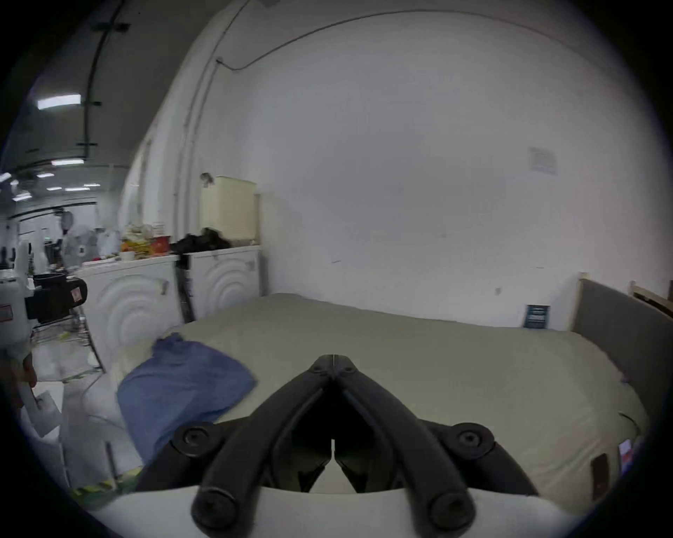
Q: Could you work out the distance between pixel 464,164 and pixel 476,179?
A: 45.4 centimetres
B: 10.8 centimetres
C: 28.2 centimetres
D: 17.4 centimetres
A: B
Q: Depth difference? pixel 464,164 vs. pixel 236,377.
A: 70.8 centimetres
B: 8.1 centimetres
C: 34.4 centimetres
D: 16.7 centimetres
A: C
Q: For this image, determine the depth of pixel 476,179.
A: 83.2 centimetres
B: 149.4 centimetres
C: 268.4 centimetres
A: A
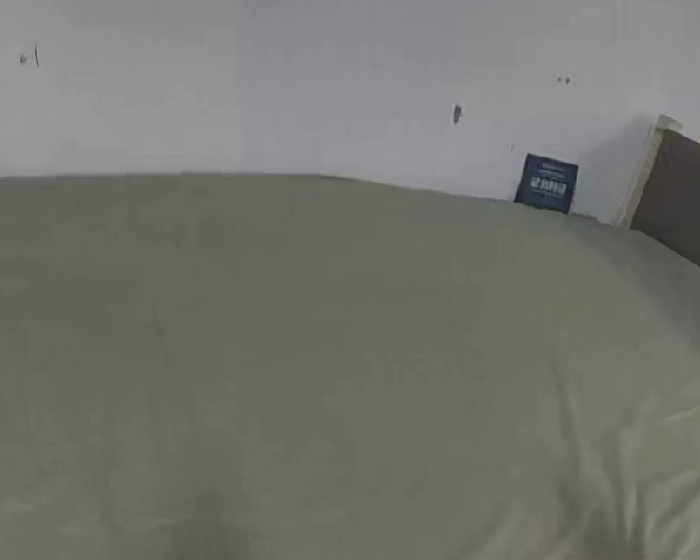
Q: Could you work out the distance between pixel 557,211 and pixel 96,45?
A: 74.5 centimetres
B: 119.5 centimetres
A: B
Q: For this image, determine the depth of pixel 38,25.
A: 171.0 centimetres
B: 85.9 centimetres
A: B
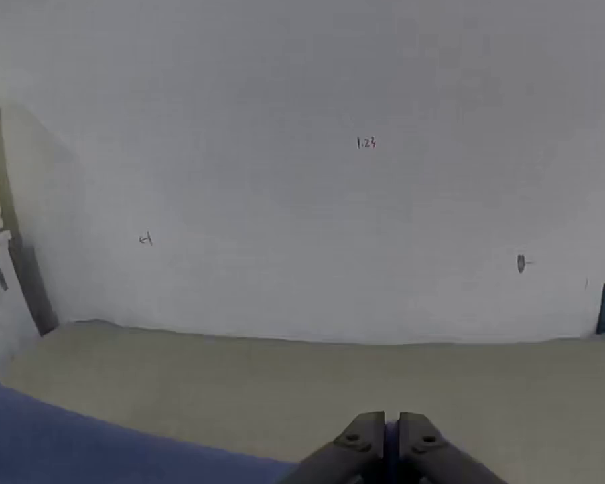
Q: Could you work out the distance between pixel 356,60 and pixel 512,63?
A: 129.9 centimetres
B: 64.8 centimetres
C: 32.3 centimetres
D: 260.6 centimetres
A: C
Q: For this image, determine the depth of pixel 215,79.
A: 21.5 centimetres
B: 33.9 centimetres
C: 53.4 centimetres
D: 84.2 centimetres
A: D
